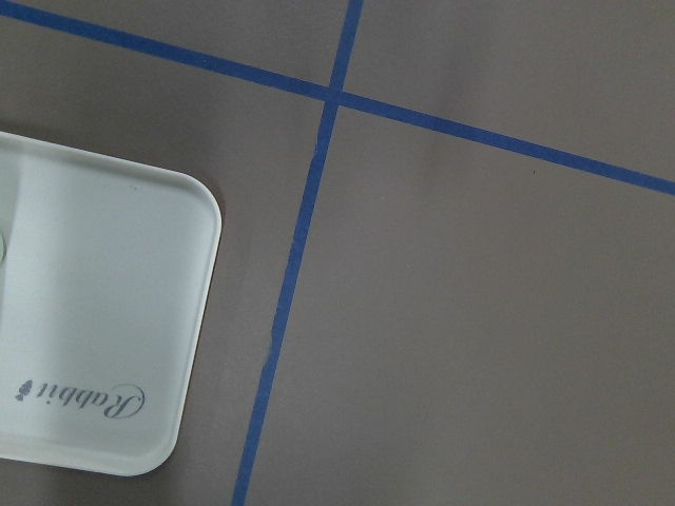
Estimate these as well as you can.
The camera's distance to the surface at (601, 110) comes out to 0.375 metres.
The surface at (36, 443) lies at roughly 0.353 metres from the camera.
The 3D distance between the surface at (457, 405) and the surface at (370, 210) comes to 0.173 metres.
The distance between the lens and the surface at (580, 139) is 0.376 metres.
The distance from the camera to the surface at (370, 210) is 0.364 metres.
The surface at (621, 215) appears at a camera distance of 0.388 metres.
Measured from the camera, the surface at (479, 456) is 0.400 metres away.
The image puts the surface at (457, 405) at a depth of 0.392 metres.
